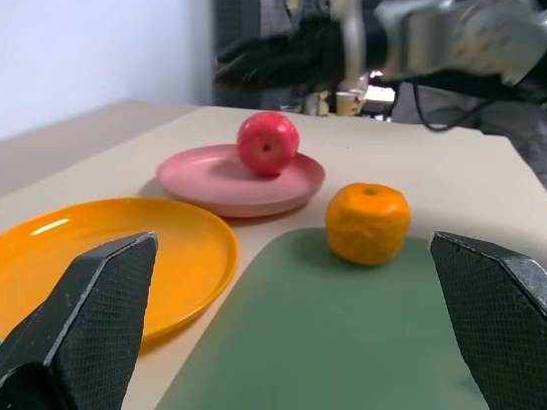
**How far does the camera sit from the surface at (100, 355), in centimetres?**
The depth is 7 cm.

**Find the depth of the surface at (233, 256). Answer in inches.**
12 in.

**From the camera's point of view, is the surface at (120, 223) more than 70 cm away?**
no

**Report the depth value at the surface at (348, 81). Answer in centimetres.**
It's roughly 33 cm from the lens.

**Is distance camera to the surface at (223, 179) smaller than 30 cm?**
no

